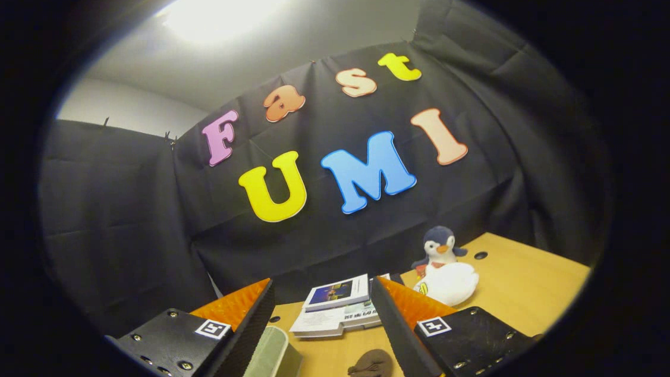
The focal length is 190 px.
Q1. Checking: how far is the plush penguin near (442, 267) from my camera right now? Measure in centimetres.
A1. Somewhere near 44.6 centimetres.

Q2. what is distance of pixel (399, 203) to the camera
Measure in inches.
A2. I'd say 31.8 inches.

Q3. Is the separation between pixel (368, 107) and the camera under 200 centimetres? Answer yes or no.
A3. yes

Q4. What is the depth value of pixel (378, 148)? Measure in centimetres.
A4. Depth: 83.7 centimetres.

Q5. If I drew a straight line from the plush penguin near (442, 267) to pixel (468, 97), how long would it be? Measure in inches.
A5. That's roughly 37.7 inches.

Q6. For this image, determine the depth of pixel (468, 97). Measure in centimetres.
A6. Maybe 74.4 centimetres.

